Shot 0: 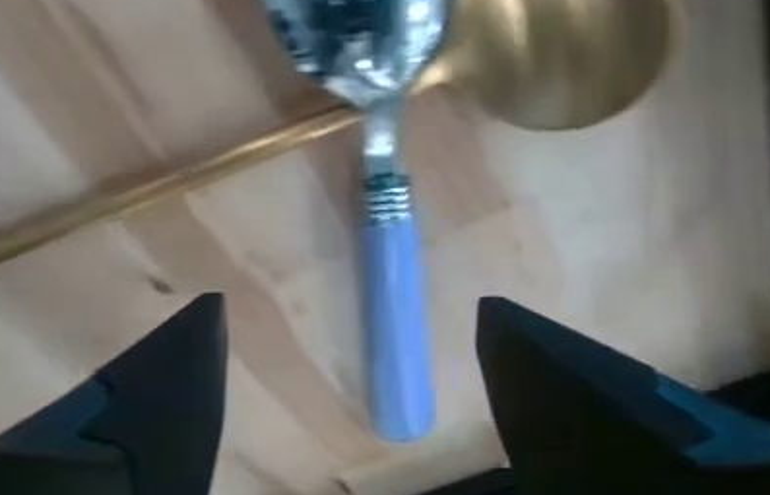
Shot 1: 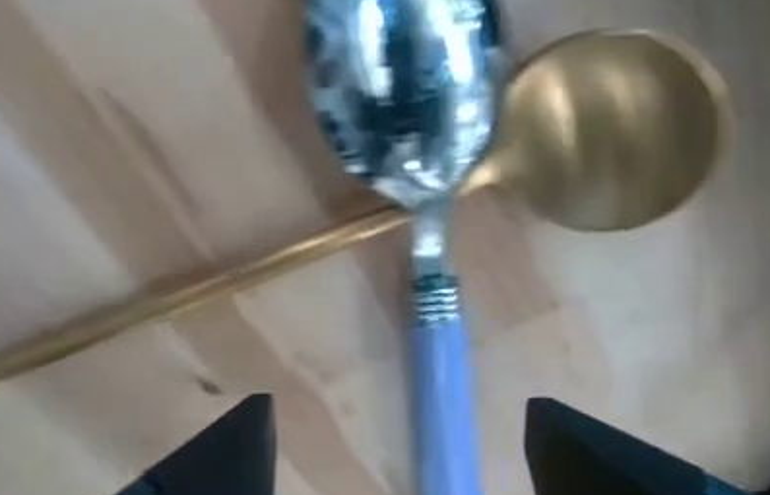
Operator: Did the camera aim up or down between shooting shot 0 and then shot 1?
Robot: up
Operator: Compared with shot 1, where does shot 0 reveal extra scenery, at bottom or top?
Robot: bottom
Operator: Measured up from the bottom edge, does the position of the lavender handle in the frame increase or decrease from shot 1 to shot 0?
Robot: increase
